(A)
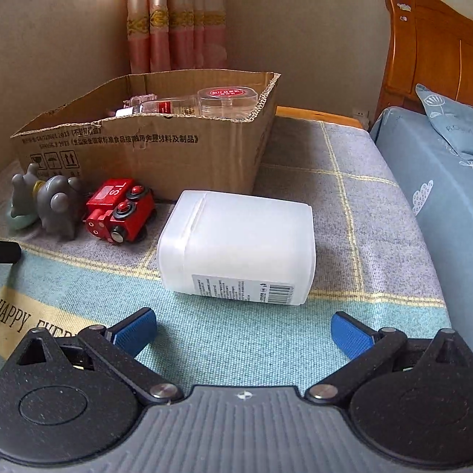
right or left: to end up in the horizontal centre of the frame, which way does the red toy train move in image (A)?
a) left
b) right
b
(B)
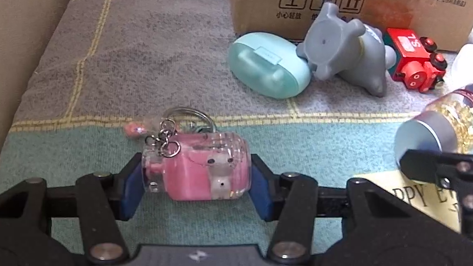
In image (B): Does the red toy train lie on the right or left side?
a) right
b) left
a
